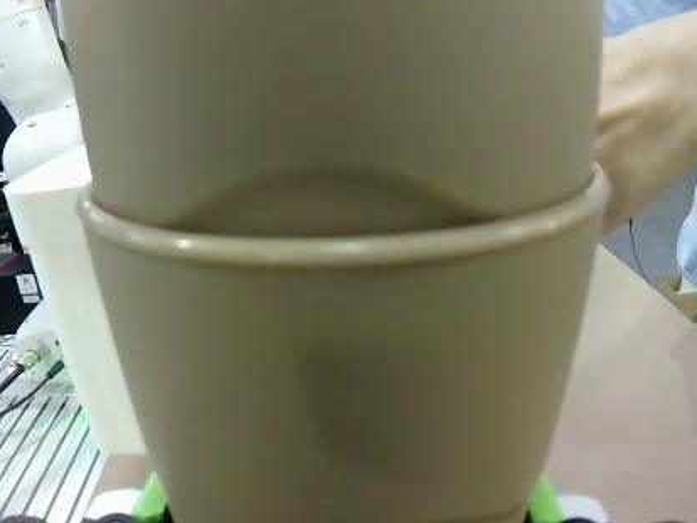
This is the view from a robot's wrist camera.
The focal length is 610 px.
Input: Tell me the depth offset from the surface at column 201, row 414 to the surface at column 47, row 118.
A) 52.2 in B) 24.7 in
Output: B
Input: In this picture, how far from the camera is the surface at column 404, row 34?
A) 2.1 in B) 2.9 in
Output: A
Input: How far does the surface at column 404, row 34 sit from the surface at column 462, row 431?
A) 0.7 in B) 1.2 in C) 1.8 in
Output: C
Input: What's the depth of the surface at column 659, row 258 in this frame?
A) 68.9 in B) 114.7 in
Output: B
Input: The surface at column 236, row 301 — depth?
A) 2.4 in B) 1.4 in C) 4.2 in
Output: A
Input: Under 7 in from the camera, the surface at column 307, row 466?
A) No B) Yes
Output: B
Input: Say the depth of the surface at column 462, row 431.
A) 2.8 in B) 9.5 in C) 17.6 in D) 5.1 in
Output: A
